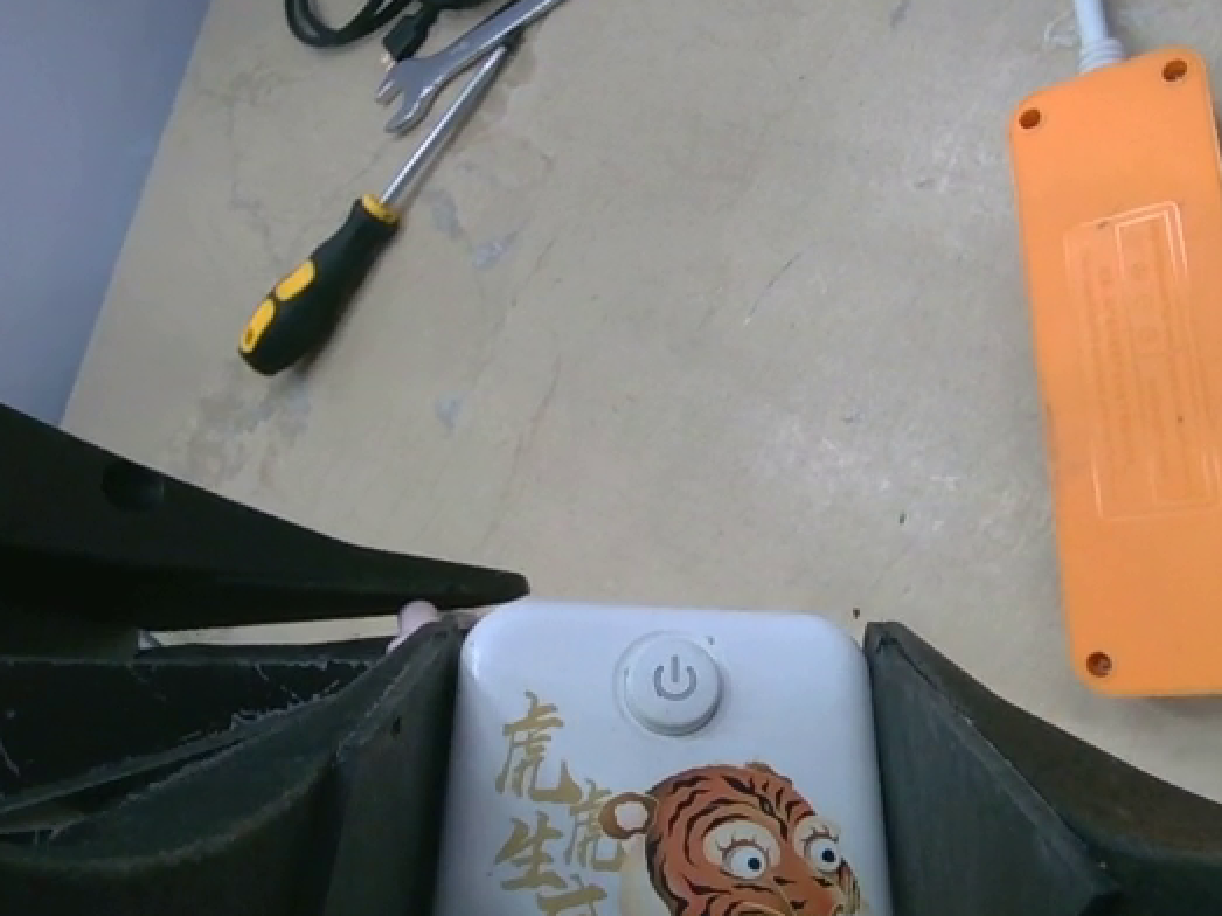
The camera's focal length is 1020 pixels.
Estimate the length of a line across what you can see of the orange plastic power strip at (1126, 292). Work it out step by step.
Real size ≈ 15.8 cm
Edges: (1089, 72), (1195, 692)
Size in pixels = √((1195 − 1089)² + (692 − 72)²) = 629 px
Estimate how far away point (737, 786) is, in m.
0.128
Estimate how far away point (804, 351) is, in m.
0.335
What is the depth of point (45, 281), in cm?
62.1
